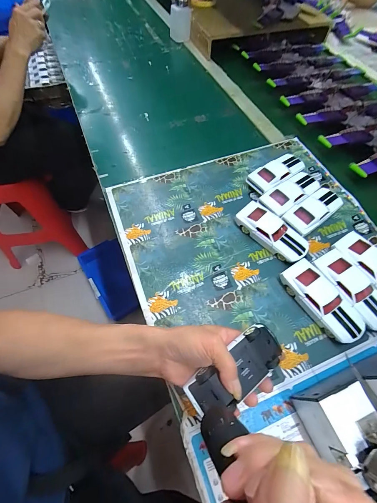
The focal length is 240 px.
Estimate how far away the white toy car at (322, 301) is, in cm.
36.1
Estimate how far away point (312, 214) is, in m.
0.428
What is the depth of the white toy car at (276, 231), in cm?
41.9
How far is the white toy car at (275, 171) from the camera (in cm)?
48.4
